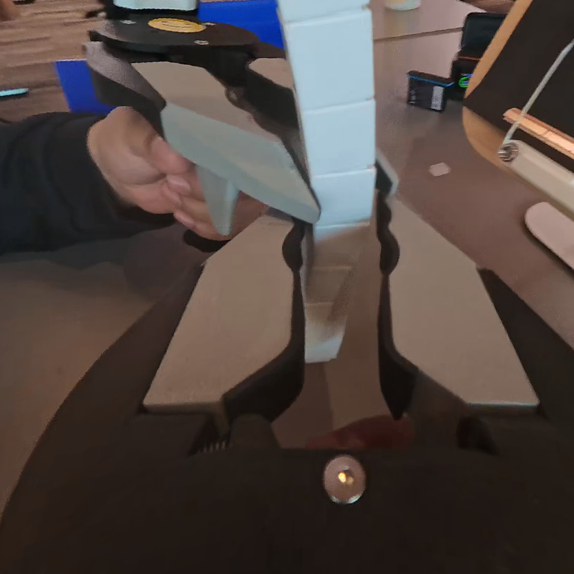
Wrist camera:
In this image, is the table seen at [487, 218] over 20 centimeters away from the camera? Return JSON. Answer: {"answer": true}
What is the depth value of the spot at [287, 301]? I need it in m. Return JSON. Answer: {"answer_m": 0.086}
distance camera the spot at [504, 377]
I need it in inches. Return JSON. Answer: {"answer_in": 2.6}
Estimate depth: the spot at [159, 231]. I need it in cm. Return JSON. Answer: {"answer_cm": 33.2}
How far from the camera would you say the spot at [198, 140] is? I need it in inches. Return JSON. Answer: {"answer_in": 4.6}
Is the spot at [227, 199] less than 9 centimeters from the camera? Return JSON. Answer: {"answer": false}
